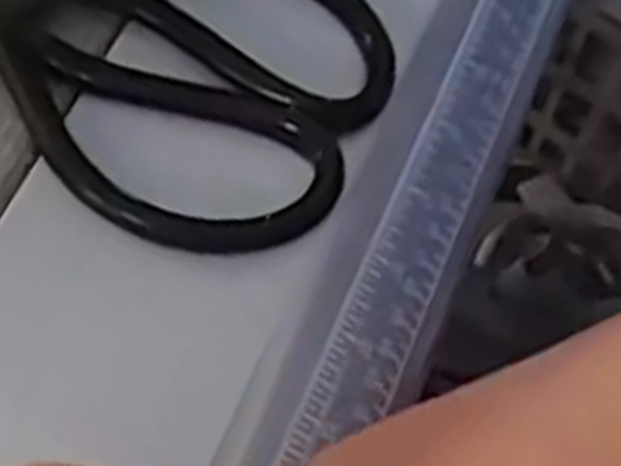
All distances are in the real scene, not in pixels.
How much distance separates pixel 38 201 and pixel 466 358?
0.381m

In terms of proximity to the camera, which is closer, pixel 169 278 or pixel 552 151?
pixel 169 278

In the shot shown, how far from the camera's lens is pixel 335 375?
332 mm

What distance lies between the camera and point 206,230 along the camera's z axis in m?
0.333

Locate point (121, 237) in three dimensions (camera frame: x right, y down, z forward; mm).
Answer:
(-49, 1, 331)

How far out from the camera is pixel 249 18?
37.1cm

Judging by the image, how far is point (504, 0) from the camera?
41.0 cm

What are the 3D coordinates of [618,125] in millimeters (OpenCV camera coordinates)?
(158, -57, 693)

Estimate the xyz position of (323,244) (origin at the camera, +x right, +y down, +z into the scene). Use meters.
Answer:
(0.003, 0.003, 0.341)

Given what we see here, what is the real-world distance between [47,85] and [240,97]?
55 mm

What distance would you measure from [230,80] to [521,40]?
10.6cm

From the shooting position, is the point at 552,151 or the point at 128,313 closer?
the point at 128,313

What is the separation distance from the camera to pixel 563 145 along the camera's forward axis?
742 millimetres

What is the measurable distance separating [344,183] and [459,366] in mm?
347

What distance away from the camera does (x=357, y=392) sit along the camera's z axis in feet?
1.100

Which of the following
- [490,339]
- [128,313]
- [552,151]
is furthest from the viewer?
[552,151]

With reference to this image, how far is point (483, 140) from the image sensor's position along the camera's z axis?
395 mm

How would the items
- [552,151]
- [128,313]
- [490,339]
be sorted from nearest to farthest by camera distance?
[128,313], [490,339], [552,151]

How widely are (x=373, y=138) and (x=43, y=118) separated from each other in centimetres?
9.2

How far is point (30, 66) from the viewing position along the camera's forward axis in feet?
1.160

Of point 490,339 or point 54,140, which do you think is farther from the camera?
point 490,339

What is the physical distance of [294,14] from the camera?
0.379 metres

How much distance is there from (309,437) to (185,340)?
0.129ft
